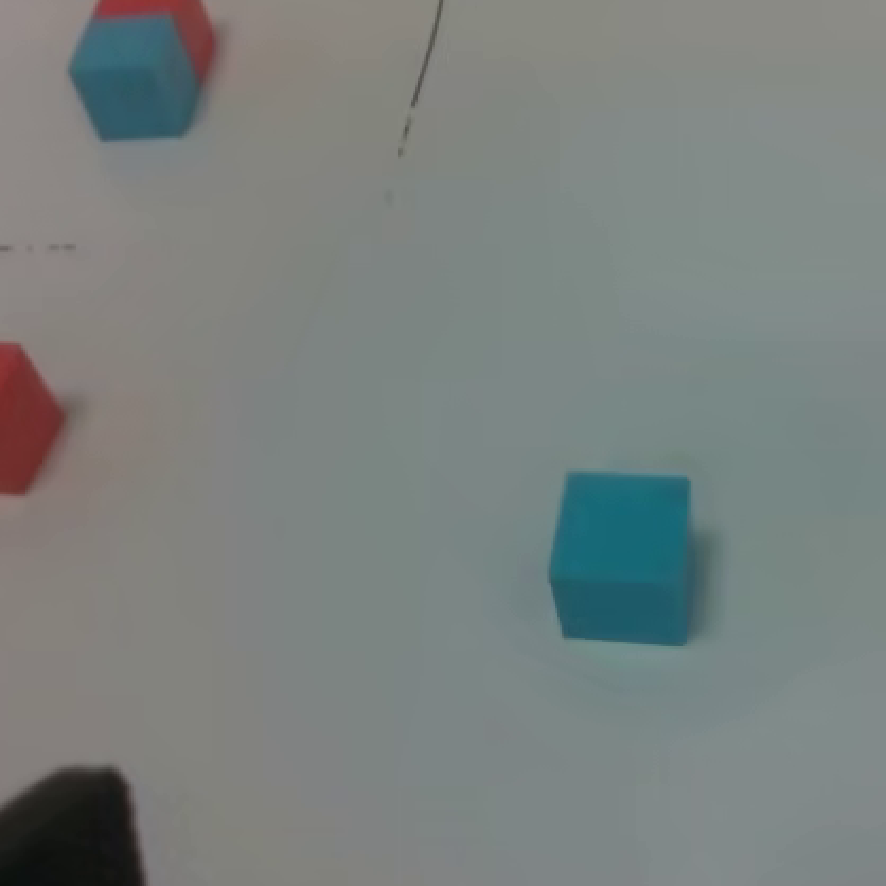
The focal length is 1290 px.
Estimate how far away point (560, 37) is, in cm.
62.9
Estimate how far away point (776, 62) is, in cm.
60.8
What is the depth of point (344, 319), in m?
0.513
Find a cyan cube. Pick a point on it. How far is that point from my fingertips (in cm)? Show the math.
Where the fingertips would meet: at (650, 804), depth ≈ 12.0 cm
Cyan cube: at (622, 543), depth ≈ 39.1 cm
Forward = object depth − fingertip depth = 39.1 − 12.0 = 27.1 cm
Right of the fingertips ≈ -0.3 cm
Down from the fingertips ≈ -1.1 cm
Distance = √(forward² + right² + down²) = √(27.1² + (-0.3)² + (-1.1)²) = 27.1 cm
